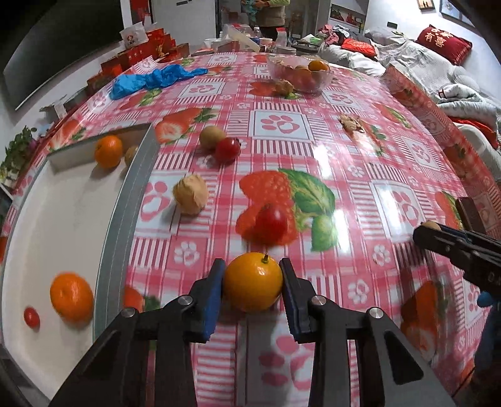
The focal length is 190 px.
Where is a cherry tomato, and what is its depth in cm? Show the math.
Pixel: (227, 151)
Edges: (215, 150), (240, 151)
Apparent size = √((240 − 215)² + (151 − 150)²) = 25 px
Real size ≈ 2.3 cm
Depth = focal length × real size / apparent size = 190 × 2.3 / 25 = 17.5 cm
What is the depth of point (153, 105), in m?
0.260
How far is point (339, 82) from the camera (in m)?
0.344
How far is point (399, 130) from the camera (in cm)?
25.2
